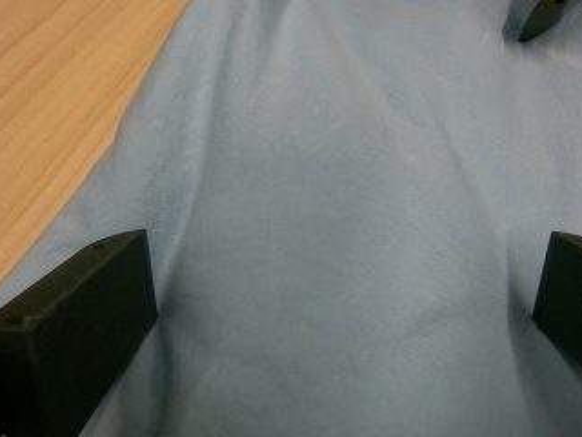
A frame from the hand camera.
**The point at (286, 172) is how far from the camera in millimeters? A rough figure will do. Just the number.**
145

**Depth of the point at (8, 152) minus depth of the point at (286, 401) in millimeters? A rough figure will do. Just the number.**
46

**Estimate the distance between the camera and the point at (497, 53). I need it in millimeters. A rough figure will do. Just the number.**
160

**Which is at less depth: the point at (11, 283) or the point at (24, 153)?**
point at (11, 283)

**Tell me the distance between the camera and the point at (255, 193). I need it in millimeters. A rough figure will do. Just the number.**
140

